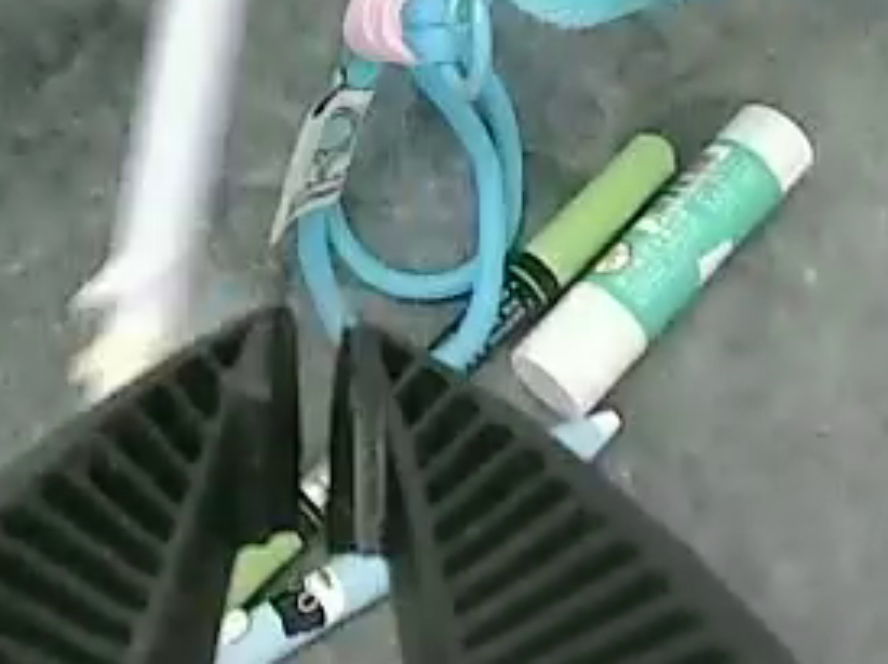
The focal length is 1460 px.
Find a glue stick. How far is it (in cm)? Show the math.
Position in the image: (662, 257)
Opposite edges: (630, 227), (699, 291)
Size in the image = sqrt((699 - 630)^2 + (291 - 227)^2) = 94 px
Real size ≈ 2.0 cm
Depth = focal length * real size / size in the image = 1460 * 2.0 / 94 = 31.1 cm
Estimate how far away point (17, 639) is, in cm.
9.1
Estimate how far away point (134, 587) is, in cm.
9.7
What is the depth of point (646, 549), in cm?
10.2
